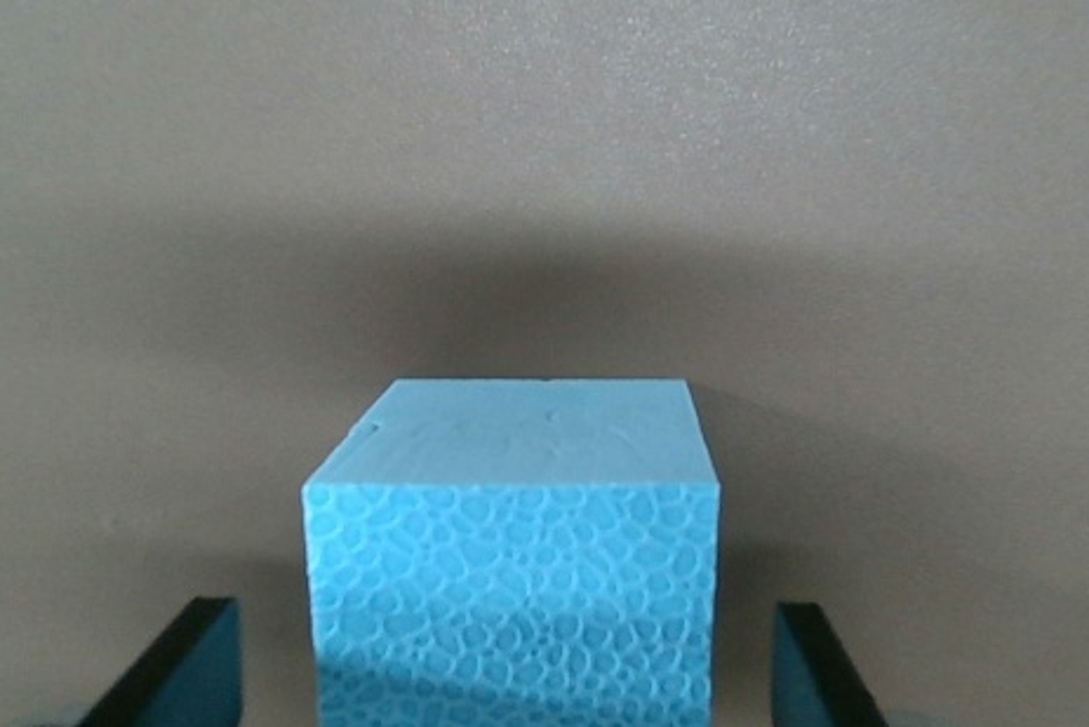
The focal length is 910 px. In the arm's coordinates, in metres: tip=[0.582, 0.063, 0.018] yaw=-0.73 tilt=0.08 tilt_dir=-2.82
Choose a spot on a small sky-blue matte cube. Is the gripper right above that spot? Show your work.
Small sky-blue matte cube: pixel (513, 608)
Going straight down, the gripper lands at: (509, 620)
Gap right in the picture ≈ 0.006 m
Gap up in the picture ≈ 0.024 m
Picture right, in the arm's axes = (cos(yaw), sin(yaw)) = (cos(-0.73), sin(-0.73)) = (0.745, -0.667)
Picture up, in the arm's axes = (-sin(yaw), cos(yaw)) = (0.667, 0.745)
Move = gap right × picture right + gap up × picture up = 0.006 × (0.745, -0.667) + 0.024 × (0.667, 0.745) = (0.020, 0.014) m
Goal = tip + move = (0.582, 0.063) + (0.020, 0.014) = (0.602, 0.077) m
Length of the move = √(0.020² + 0.014²) = 0.024 m
Lined up (within 0.02 m)? 0.024 ≥ 0.02, so no
